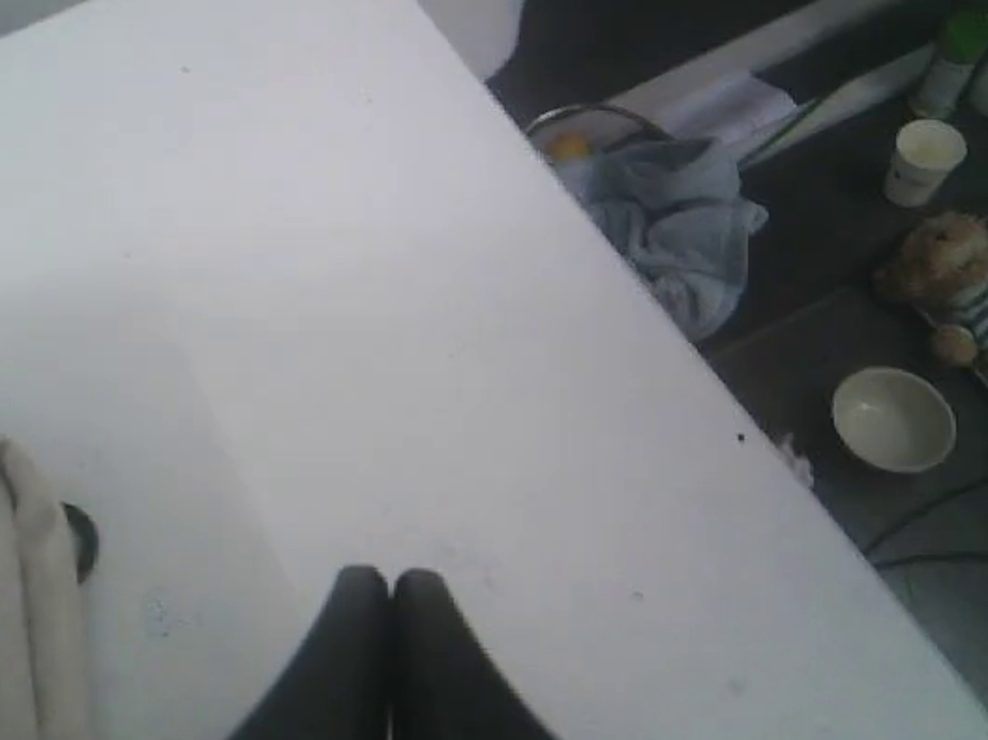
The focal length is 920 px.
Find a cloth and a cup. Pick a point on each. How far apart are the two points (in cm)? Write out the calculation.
Cloth: pixel (681, 208), depth ≈ 102.9 cm
Cup: pixel (927, 163), depth ≈ 106.3 cm
Difference in the image plane ≈ 29.4 cm
Depth difference = 106.3 − 102.9 = 3.4 cm
Distance = √(difference in the image plane² + depth difference²) = √(29.4² + 3.4²) = 29.6 cm
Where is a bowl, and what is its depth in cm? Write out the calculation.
Pixel: (893, 416)
Edges: (857, 456), (928, 385)
Size in the image = √((928 − 857)² + (456 − 385)²) = 100 px
Actual size ≈ 10.9 cm
Distance from the camera = focal length × actual size ÷ size in the image = 920 × 10.9 ÷ 100 = 100.3 cm
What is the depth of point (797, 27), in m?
1.259
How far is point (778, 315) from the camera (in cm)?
113.8
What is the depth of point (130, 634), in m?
0.299
